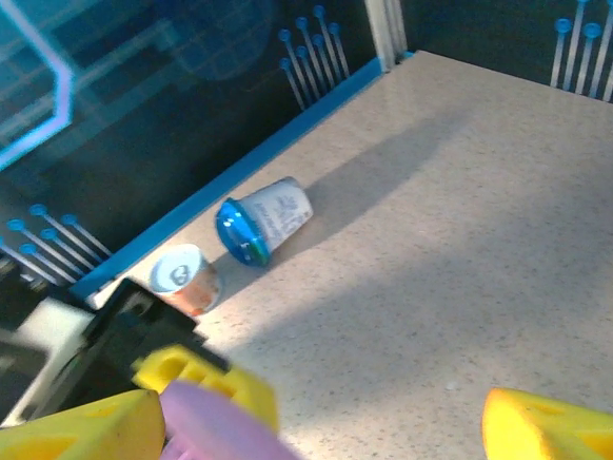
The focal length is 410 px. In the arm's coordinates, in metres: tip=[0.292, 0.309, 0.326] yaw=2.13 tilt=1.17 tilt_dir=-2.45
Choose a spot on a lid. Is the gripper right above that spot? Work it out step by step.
Lid: pixel (230, 454)
Going straight down, the gripper lands: below the image
Error right in the image ~ -0.030 m
Error up in the image ~ -0.004 m
Image right, in the arm's axes = (cos(yaw), sin(yaw)) = (cos(2.13), sin(2.13)) = (-0.531, 0.848)
Image up, in the arm's axes = (-sin(yaw), cos(yaw)) = (-0.848, -0.531)
Move = error right * image right + error up * image up = -0.030 * (-0.531, 0.848) + (-0.004) * (-0.848, -0.531) = (0.019, -0.023) m
Goal = tip + move = (0.292, 0.309) + (0.019, -0.023) = (0.311, 0.286) m
Length of the move = sqrt(0.019**2 + (-0.023)**2) = 0.030 m
Lined up (within 0.02 m)? 0.030 >= 0.02, so no
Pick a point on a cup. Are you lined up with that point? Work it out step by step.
Cup: pixel (261, 222)
Going straight down, the gripper lands: below the image
Error right in the image ~ -0.149 m
Error up in the image ~ 0.330 m
Image right, in the arm's axes = (cos(yaw), sin(yaw)) = (cos(2.13), sin(2.13)) = (-0.531, 0.848)
Image up, in the arm's axes = (-sin(yaw), cos(yaw)) = (-0.848, -0.531)
Move = error right * image right + error up * image up = -0.149 * (-0.531, 0.848) + 0.330 * (-0.848, -0.531) = (-0.201, -0.302) m
Goal = tip + move = (0.292, 0.309) + (-0.201, -0.302) = (0.091, 0.007) m
Length of the move = sqrt((-0.201)**2 + (-0.302)**2) = 0.363 m
Lined up (within 0.02 m)? 0.363 >= 0.02, so no
